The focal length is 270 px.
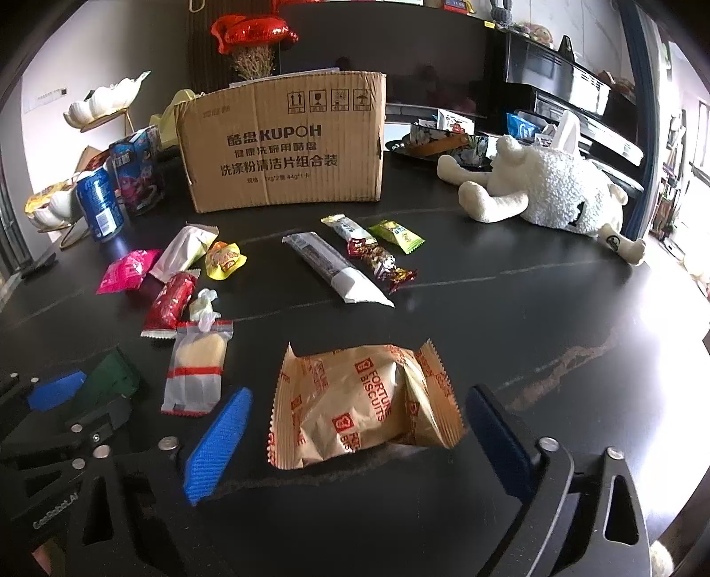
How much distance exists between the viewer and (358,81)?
197 millimetres

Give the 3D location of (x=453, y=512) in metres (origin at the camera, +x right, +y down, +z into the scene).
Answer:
(0.043, 0.095, 0.093)

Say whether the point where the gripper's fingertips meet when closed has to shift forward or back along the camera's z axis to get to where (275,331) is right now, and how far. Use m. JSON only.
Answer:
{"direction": "forward", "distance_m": 0.040}

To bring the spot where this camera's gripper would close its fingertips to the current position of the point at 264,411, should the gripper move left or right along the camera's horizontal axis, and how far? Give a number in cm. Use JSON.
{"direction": "left", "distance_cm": 5.1}

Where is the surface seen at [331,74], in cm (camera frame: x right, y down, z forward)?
(-2.6, -22.0, 19.0)

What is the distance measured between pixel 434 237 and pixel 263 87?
0.232 m

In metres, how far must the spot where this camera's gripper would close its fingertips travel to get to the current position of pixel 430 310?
0.079

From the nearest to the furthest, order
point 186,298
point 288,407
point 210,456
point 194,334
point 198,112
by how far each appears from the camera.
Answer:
point 210,456 → point 288,407 → point 194,334 → point 186,298 → point 198,112

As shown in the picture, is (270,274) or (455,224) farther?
(455,224)

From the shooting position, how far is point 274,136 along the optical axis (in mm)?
236

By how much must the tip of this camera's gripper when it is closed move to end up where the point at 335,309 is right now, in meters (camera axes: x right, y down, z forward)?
(-0.017, -0.034, 0.054)

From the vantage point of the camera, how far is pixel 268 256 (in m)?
0.226

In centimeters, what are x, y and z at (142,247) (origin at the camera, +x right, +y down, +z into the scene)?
(-26.6, -7.2, 25.2)

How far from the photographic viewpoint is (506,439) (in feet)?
0.239

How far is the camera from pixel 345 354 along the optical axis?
4.59 inches

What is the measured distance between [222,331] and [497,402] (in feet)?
0.511

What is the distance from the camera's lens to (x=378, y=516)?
3.71 inches

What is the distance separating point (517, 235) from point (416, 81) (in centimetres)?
153.2

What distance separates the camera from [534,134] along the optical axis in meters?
0.401

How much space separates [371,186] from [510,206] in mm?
164

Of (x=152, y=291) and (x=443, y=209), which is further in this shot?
(x=443, y=209)

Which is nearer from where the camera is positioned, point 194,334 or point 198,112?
point 194,334

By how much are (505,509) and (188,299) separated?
0.243m

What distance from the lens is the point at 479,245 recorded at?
0.246 m

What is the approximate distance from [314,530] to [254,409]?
70mm

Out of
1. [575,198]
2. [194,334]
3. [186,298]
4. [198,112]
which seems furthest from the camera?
[575,198]

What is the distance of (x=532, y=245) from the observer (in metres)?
0.254
